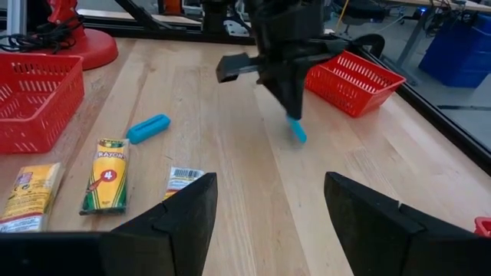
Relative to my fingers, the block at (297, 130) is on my right.
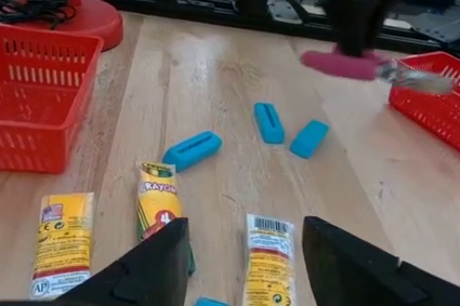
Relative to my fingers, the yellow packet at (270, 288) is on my right.
